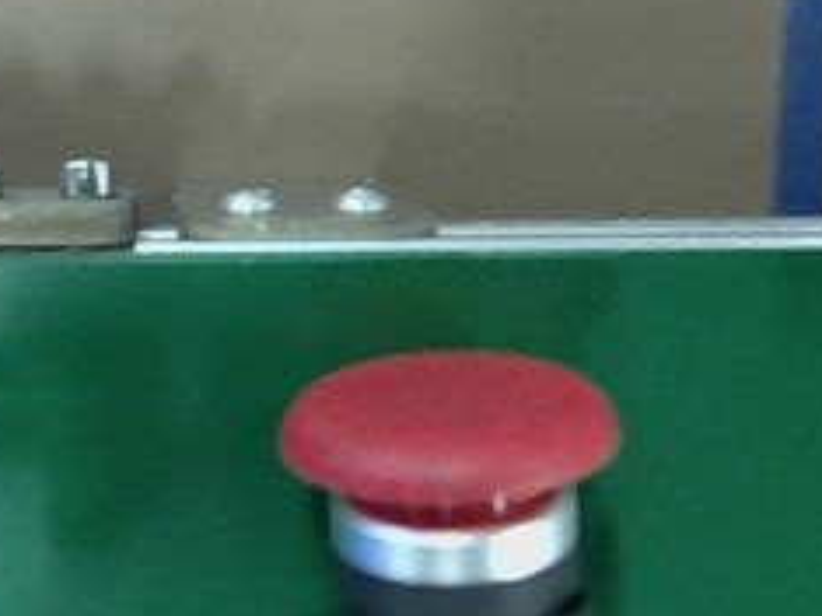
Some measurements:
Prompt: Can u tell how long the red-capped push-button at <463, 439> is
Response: 1.7 inches

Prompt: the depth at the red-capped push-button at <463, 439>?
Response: 7.8 inches

